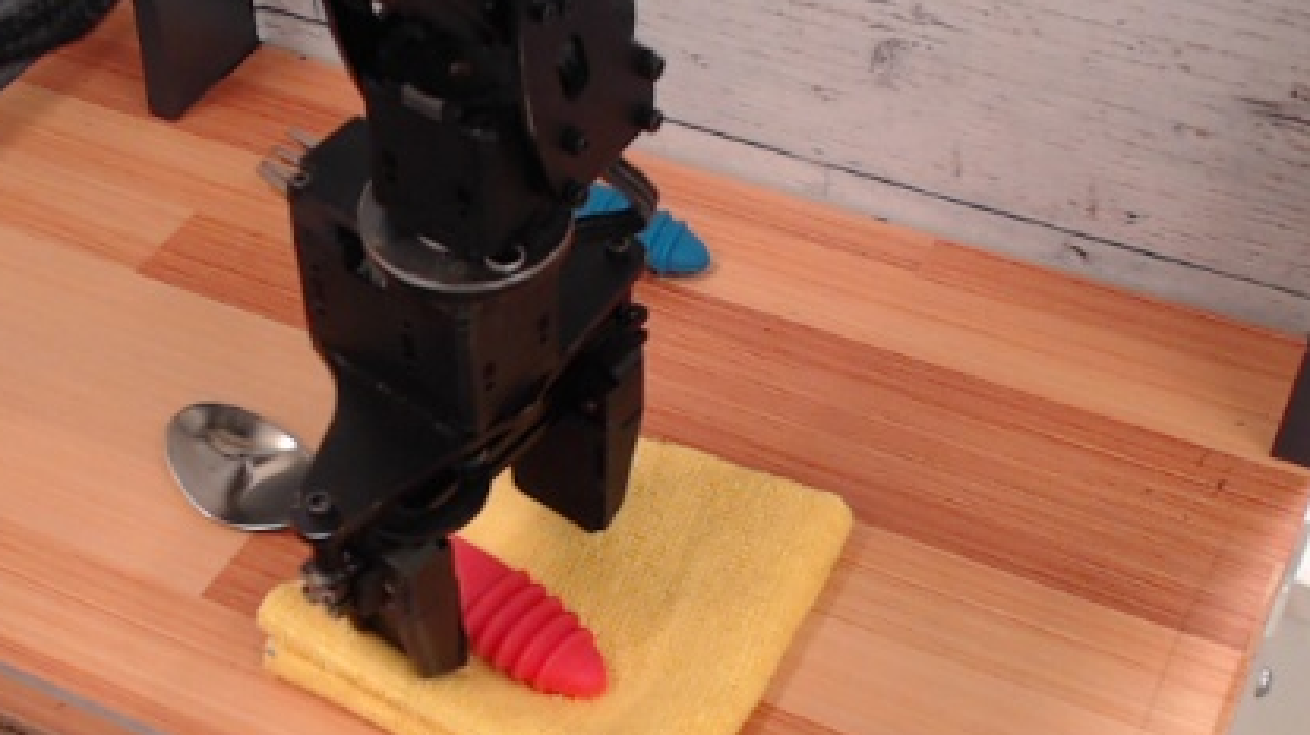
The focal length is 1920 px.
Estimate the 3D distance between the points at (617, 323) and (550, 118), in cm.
10.4
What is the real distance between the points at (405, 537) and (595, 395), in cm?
5.9
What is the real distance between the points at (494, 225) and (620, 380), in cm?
8.2
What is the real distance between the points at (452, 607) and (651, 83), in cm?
11.8
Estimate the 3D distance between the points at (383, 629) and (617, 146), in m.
0.129
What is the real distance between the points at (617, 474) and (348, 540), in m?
0.079
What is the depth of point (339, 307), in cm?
38.1
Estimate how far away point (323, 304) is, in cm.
38.4
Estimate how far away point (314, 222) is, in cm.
36.7
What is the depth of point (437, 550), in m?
0.381
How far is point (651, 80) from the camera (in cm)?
35.0
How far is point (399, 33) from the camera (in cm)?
33.5
